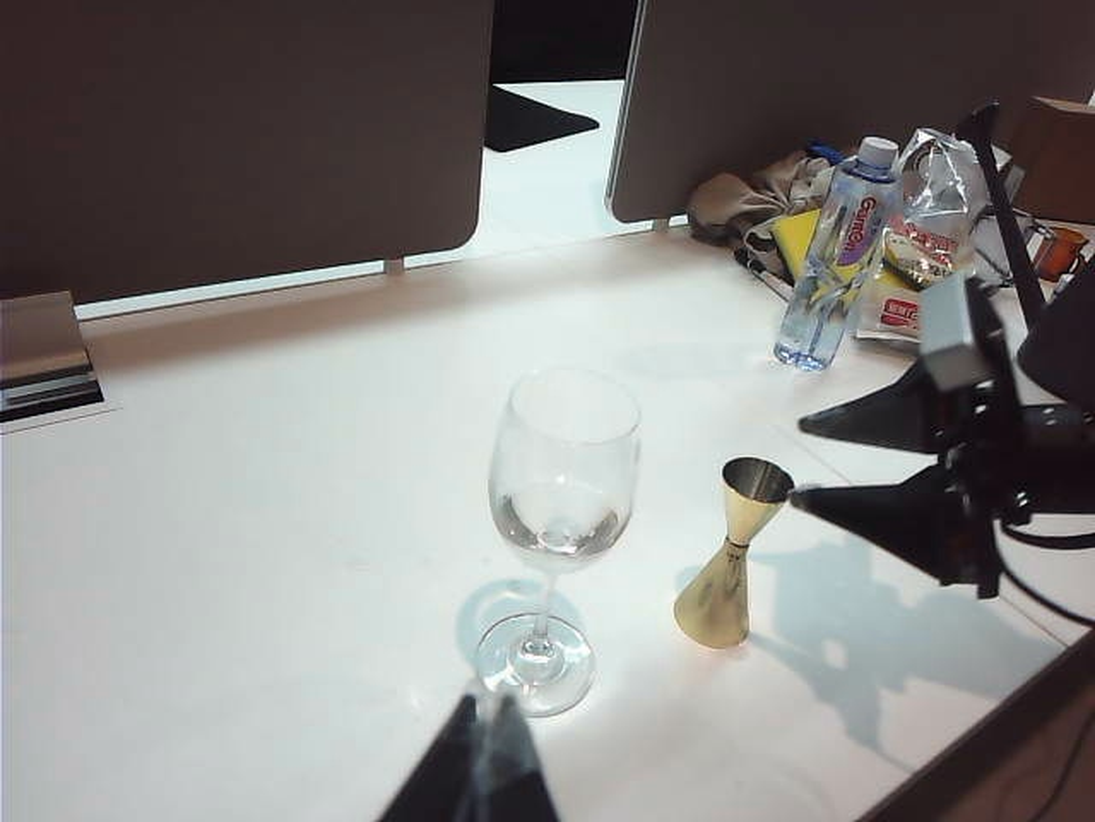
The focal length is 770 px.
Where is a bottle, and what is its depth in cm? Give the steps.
Pixel: (864, 192)
Endpoints: (804, 369), (883, 140)
Size in the image = √((883 - 804)² + (369 - 140)²) = 242 px
Actual size ≈ 24.1 cm
Depth = focal length · actual size / size in the image = 770 · 24.1 / 242 = 76.7 cm
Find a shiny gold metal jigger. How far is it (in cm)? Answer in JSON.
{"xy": [712, 607], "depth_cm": 51.6}
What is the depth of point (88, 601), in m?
0.49
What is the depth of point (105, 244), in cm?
69.8
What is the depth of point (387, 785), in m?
0.42
